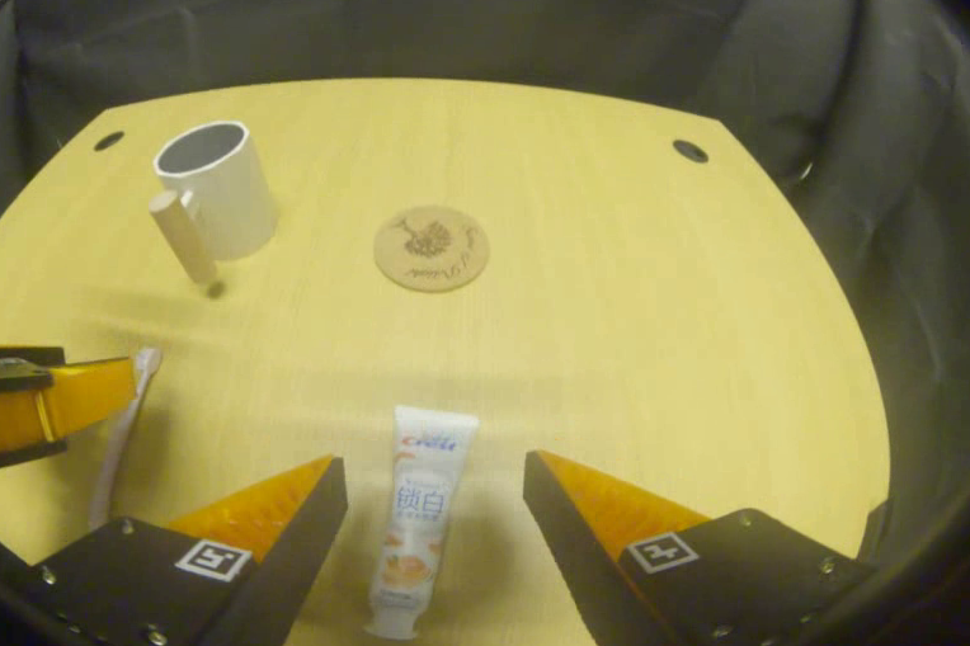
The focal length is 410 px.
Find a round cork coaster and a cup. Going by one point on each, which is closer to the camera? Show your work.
Round cork coaster: at (429, 240), depth ≈ 31.9 cm
Cup: at (215, 206), depth ≈ 25.0 cm
Compare the depths: 25.0 < 31.9
Closer: cup
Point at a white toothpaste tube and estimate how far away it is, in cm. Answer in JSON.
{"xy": [436, 434], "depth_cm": 19.5}
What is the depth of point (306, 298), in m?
0.282
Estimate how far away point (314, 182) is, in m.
0.375
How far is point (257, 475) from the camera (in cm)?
19.7
